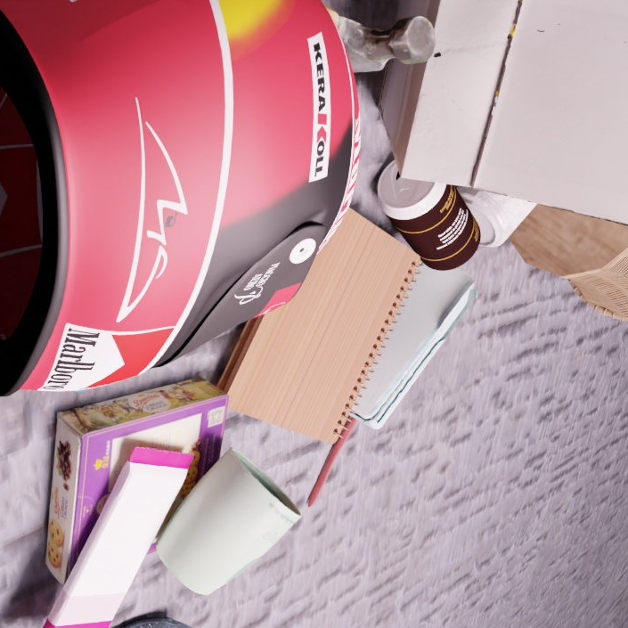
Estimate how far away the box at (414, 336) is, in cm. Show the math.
Edges: (453, 269), (375, 429)
True size ~ 19.2 cm
Apparent size = sqrt((453 - 375)**2 + (429 - 269)**2) = 178 px
Focal length ~ 820 px
Distance from the camera = focal length * true size / apparent size = 820 * 19.2 / 178 = 88.4 cm
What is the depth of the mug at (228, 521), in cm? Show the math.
Edges: (172, 575), (270, 477)
True size ~ 12.0 cm
Apparent size = sqrt((270 - 172)**2 + (575 - 477)**2) = 139 px
Distance from the camera = focal length * true size / apparent size = 820 * 12.0 / 139 = 70.8 cm
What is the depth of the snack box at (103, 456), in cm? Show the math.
Edges: (47, 525), (228, 398)
True size ~ 18.6 cm
Apparent size = sqrt((228 - 47)**2 + (525 - 398)**2) = 221 px
Distance from the camera = focal length * true size / apparent size = 820 * 18.6 / 221 = 69.0 cm
